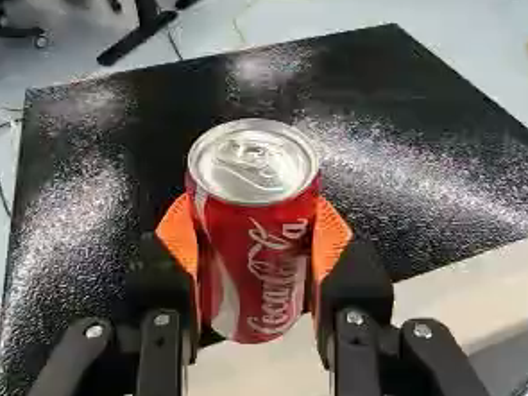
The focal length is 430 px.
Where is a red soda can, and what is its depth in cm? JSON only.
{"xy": [253, 169], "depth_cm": 17.2}
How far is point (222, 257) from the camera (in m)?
0.177
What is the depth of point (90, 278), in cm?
29.5
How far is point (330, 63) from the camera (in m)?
0.505
